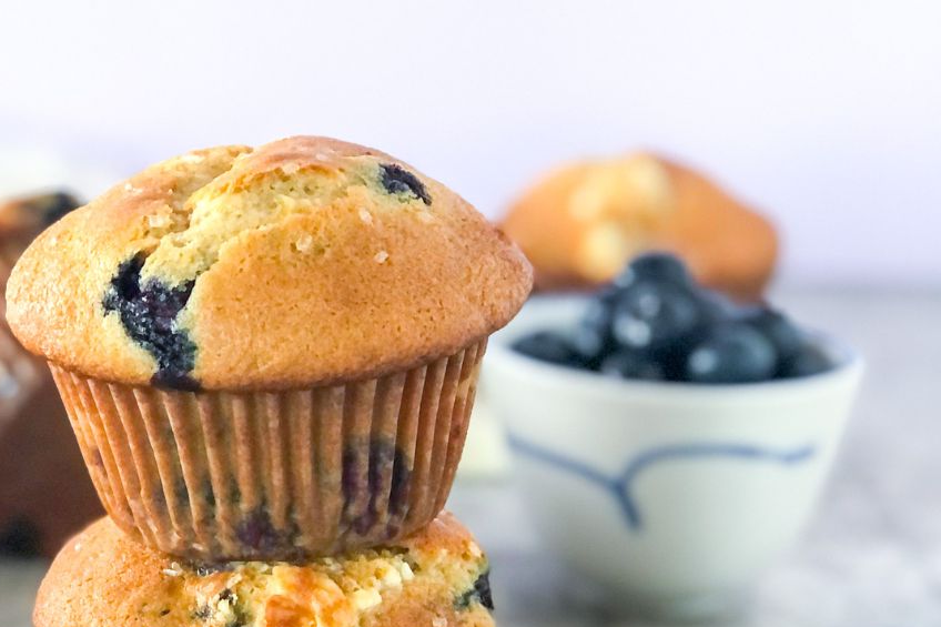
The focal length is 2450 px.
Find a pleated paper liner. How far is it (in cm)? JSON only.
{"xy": [274, 459], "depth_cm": 37.5}
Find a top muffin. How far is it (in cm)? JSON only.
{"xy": [263, 272], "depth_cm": 36.8}
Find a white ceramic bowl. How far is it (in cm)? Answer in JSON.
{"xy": [667, 468], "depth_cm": 49.2}
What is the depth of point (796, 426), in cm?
49.0
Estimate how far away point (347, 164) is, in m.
0.382
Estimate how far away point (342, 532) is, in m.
0.385
